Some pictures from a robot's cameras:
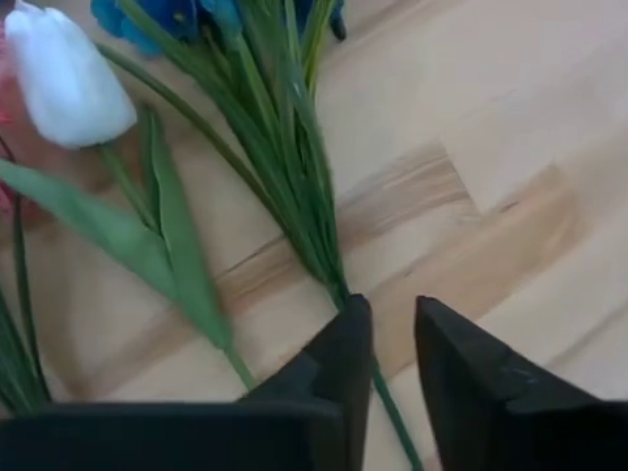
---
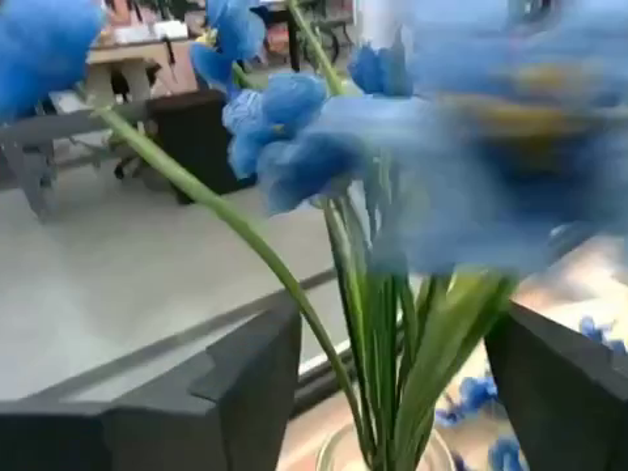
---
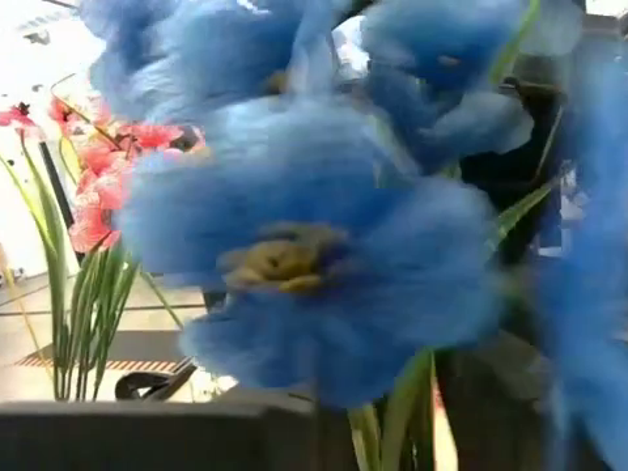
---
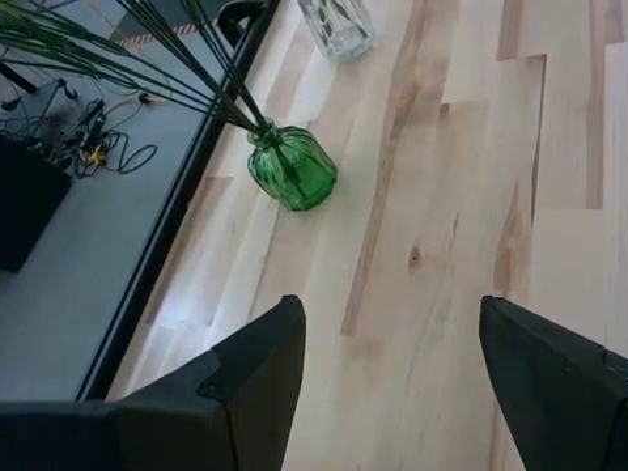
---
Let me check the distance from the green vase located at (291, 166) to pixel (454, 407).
approximately 230mm
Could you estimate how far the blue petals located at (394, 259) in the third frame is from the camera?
approximately 73mm
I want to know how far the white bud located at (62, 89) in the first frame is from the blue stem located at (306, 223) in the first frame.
approximately 90mm
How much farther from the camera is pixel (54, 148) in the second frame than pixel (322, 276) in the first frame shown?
2527mm
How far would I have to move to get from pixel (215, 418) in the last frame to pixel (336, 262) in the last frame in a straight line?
approximately 306mm
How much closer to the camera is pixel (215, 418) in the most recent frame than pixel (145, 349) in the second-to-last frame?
2850mm
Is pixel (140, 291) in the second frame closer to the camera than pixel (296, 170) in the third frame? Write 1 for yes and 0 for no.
0
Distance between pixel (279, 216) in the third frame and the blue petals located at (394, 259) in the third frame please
approximately 21mm
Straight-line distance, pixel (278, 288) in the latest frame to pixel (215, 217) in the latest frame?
approximately 131mm
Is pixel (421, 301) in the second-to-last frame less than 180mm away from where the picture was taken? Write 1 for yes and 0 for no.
1
